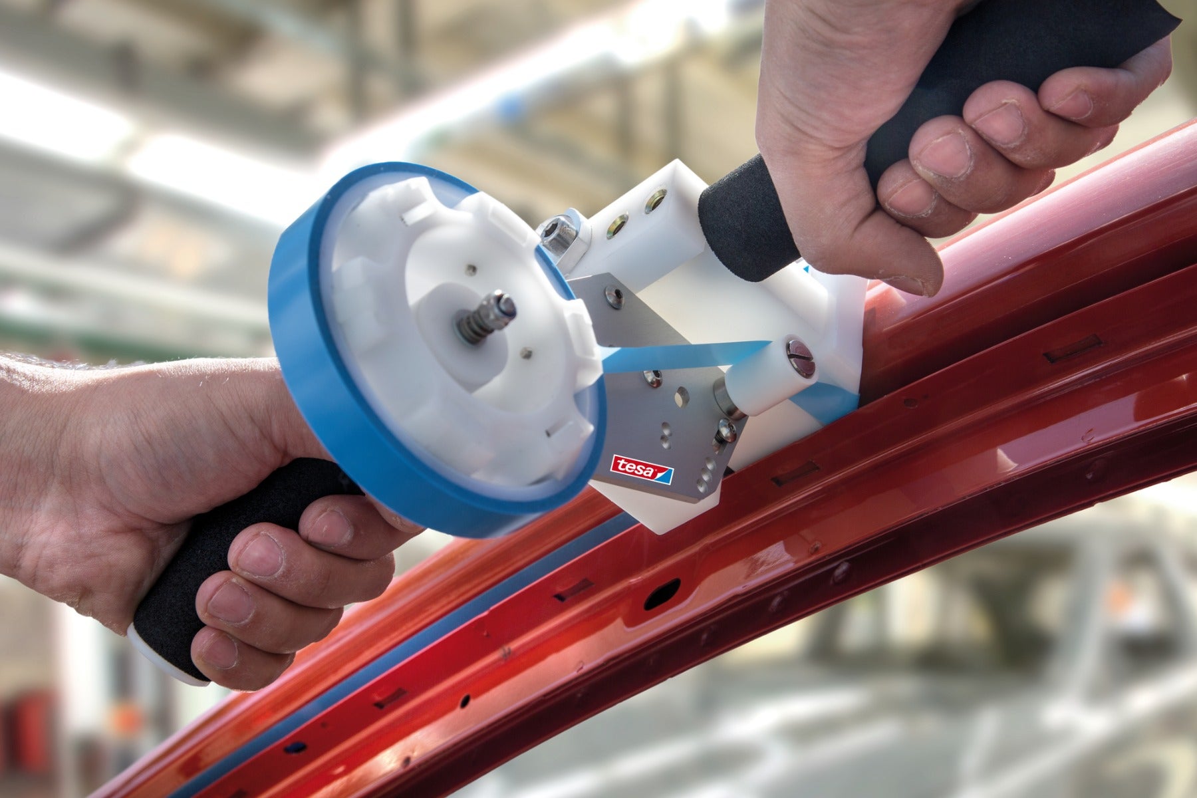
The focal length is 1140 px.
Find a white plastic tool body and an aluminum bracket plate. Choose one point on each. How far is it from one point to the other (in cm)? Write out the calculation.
White plastic tool body: pixel (723, 315), depth ≈ 41.3 cm
Aluminum bracket plate: pixel (655, 403), depth ≈ 38.9 cm
Difference across the image ≈ 4.1 cm
Depth difference = 41.3 − 38.9 = 2.4 cm
Total distance = √(difference across the image² + depth difference²) = √(4.1² + 2.4²) = 4.8 cm
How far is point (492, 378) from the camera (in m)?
0.328
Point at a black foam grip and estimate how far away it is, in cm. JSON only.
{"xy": [212, 552], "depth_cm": 47.5}
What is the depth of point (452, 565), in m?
0.542
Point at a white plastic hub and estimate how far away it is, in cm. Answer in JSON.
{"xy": [424, 354], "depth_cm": 31.3}
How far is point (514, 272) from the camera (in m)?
0.344
